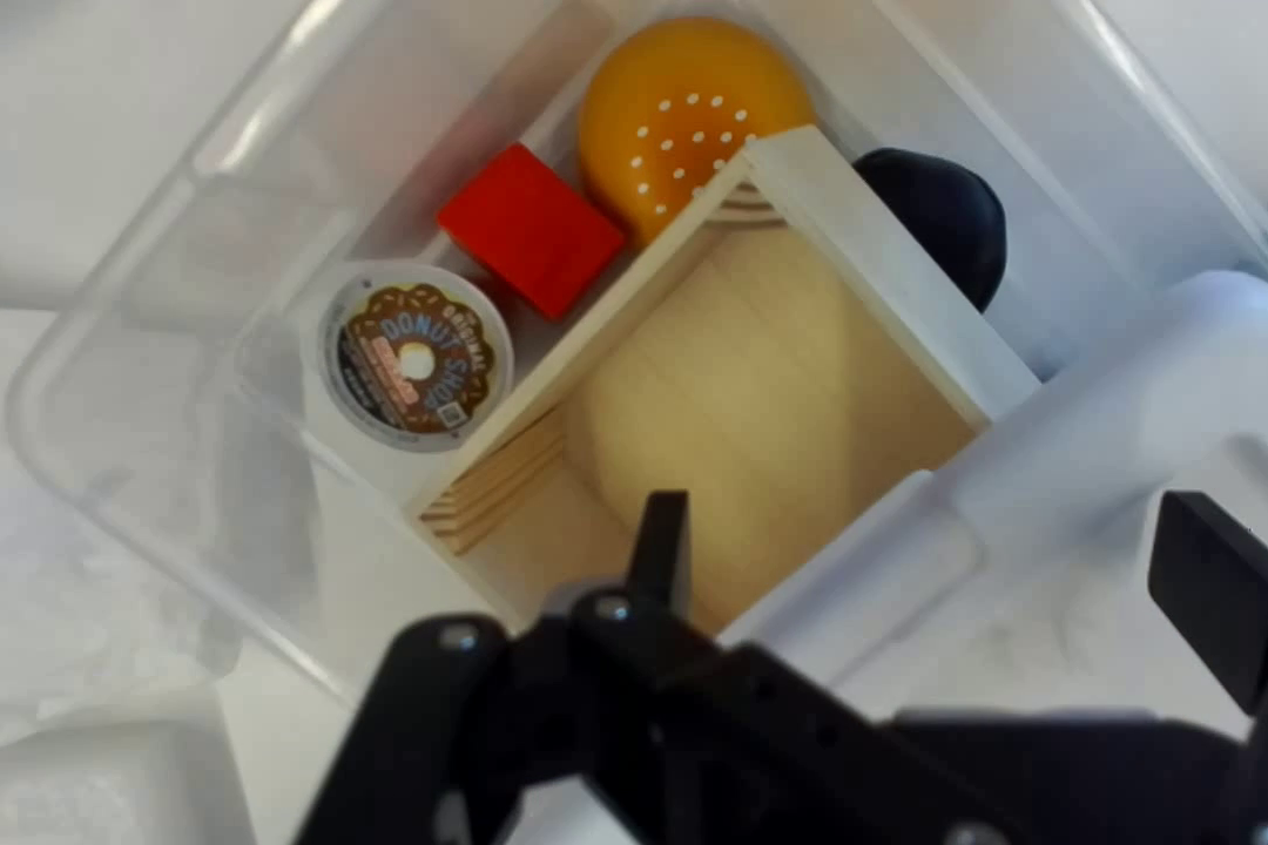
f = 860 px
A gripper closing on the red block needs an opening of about 3.9cm.
